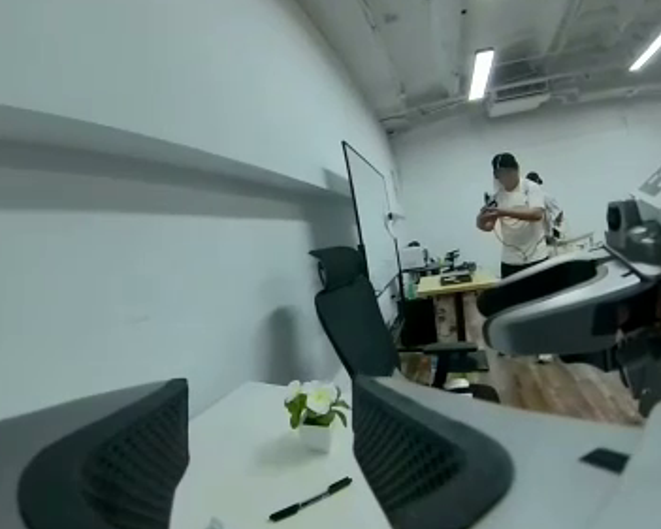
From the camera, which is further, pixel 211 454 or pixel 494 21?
pixel 494 21

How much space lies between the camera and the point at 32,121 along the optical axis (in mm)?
302

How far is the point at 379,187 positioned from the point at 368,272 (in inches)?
42.17

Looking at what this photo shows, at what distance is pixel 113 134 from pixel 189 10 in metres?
0.606

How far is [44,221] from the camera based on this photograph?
0.407 m

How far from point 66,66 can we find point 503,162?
268.3cm

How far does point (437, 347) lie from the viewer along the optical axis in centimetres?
133.2

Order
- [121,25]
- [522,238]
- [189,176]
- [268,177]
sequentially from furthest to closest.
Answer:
[522,238], [268,177], [189,176], [121,25]

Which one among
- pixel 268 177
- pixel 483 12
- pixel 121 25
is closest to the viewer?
pixel 121 25

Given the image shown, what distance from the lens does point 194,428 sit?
2.032 feet

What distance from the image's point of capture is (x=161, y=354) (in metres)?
0.668

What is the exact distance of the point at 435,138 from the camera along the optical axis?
15.397 feet

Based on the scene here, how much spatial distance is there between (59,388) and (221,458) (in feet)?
1.232

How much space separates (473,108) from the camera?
4.432m

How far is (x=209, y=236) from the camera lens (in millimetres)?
896

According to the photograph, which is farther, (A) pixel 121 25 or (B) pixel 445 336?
(B) pixel 445 336

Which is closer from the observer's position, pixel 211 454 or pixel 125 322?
pixel 211 454

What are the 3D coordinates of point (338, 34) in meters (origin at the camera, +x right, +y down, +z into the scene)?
(0.166, -2.231, 2.309)

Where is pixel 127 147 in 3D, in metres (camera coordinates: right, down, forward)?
(-0.483, -0.282, 0.538)

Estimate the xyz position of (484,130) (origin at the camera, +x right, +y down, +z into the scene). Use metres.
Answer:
(2.719, -2.204, 4.428)

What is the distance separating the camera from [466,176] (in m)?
4.583

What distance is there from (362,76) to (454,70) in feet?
4.927

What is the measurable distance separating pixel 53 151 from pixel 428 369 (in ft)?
8.905
